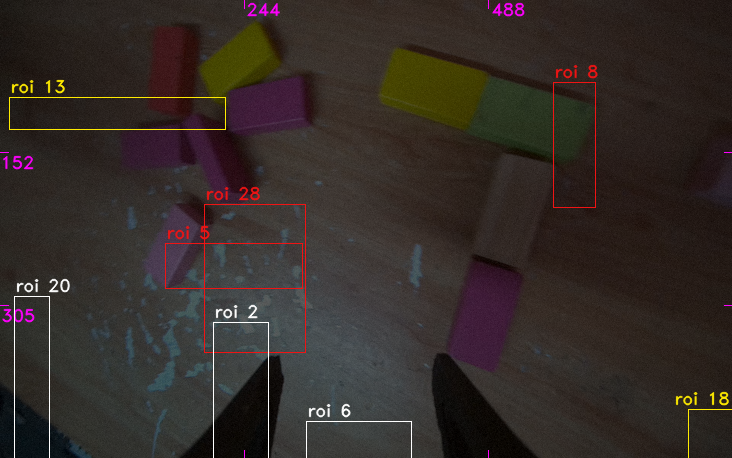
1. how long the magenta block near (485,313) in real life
Probably 0.06 metres.
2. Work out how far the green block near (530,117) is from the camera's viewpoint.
Estimated at 0.15 metres.
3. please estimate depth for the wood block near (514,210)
Approximately 0.16 metres.
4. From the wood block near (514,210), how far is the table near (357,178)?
Somewhere around 0.10 metres.
